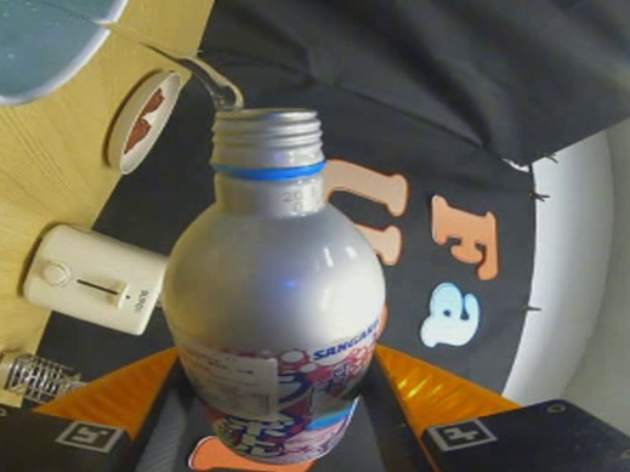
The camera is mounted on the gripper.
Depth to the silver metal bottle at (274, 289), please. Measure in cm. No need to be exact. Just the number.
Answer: 9
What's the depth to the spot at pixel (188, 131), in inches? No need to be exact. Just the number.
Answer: 31
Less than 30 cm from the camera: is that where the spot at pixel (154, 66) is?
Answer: No
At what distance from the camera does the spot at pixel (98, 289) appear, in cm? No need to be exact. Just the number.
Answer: 43
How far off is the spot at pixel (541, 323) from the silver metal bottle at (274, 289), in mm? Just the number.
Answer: 1718
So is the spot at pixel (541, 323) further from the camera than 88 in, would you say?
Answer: No
